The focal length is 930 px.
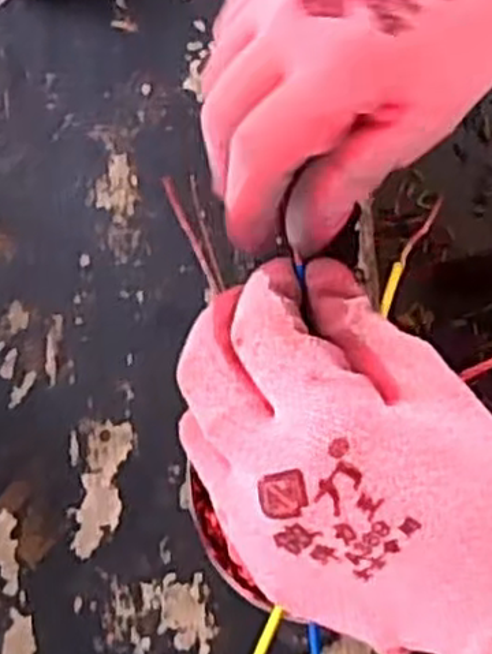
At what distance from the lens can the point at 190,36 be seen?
0.355m

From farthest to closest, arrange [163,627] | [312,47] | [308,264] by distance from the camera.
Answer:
[163,627]
[308,264]
[312,47]

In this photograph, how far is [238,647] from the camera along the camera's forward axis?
0.322 meters

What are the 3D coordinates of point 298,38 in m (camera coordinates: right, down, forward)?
(0.015, -0.082, 0.256)

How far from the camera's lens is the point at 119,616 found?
0.326m

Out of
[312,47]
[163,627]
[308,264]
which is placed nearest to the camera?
[312,47]

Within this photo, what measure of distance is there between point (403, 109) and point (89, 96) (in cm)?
13.6

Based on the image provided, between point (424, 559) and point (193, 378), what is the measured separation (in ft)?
0.259

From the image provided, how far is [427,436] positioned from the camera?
246 millimetres

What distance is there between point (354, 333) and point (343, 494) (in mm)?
55

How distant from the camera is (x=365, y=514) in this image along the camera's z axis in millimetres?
240

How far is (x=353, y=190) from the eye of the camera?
28.5cm

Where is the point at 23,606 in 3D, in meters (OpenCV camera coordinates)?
(-0.077, 0.097, 0.331)

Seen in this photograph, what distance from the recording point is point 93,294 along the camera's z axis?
13.55 inches

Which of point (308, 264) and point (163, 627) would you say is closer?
point (308, 264)

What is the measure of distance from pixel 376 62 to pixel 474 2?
3.5 cm

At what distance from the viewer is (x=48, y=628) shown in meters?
0.330

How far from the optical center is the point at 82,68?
0.357 m

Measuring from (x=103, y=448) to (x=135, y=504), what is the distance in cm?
2.3

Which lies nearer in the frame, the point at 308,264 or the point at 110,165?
the point at 308,264

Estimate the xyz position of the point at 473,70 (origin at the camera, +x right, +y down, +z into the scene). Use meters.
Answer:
(0.069, -0.078, 0.274)

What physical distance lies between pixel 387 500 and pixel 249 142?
0.109 meters
